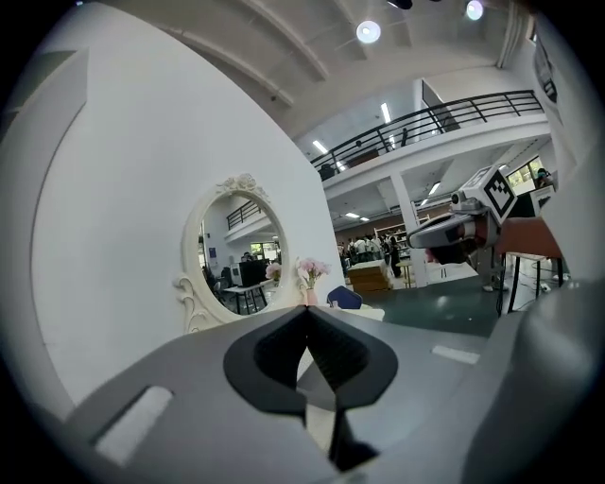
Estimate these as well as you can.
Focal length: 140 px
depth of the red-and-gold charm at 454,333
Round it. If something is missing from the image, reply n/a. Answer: n/a
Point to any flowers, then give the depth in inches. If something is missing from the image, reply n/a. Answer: 309,270, 28 inches
